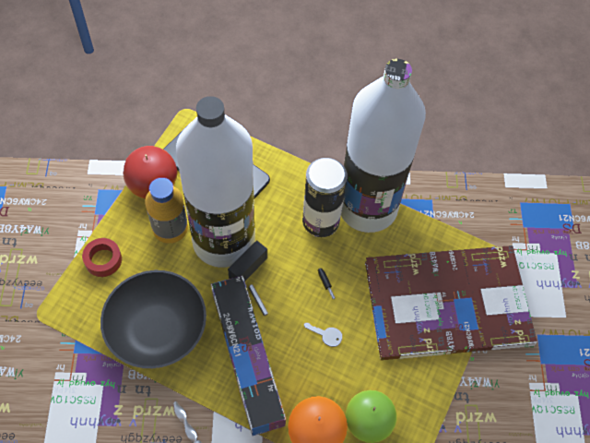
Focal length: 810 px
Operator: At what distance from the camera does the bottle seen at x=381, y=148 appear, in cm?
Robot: 96.8
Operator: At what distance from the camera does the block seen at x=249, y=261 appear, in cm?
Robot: 109.8
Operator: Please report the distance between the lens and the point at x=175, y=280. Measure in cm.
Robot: 108.6
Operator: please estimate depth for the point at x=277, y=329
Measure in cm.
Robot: 108.6
